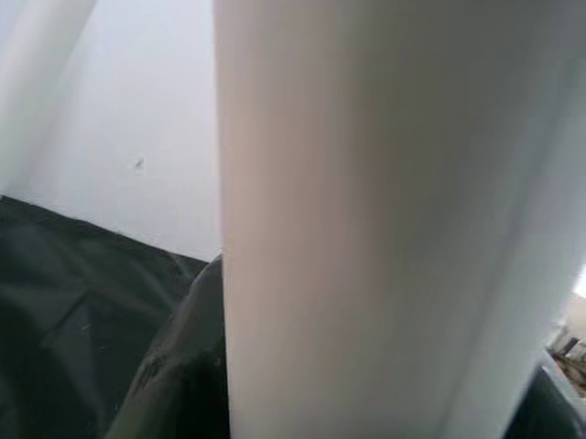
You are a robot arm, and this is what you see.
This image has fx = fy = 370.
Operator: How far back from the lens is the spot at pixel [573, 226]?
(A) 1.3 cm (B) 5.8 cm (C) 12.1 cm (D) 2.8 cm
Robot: B
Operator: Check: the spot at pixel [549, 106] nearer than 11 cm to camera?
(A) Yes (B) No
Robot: A
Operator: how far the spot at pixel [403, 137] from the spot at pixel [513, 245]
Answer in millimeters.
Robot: 25 mm
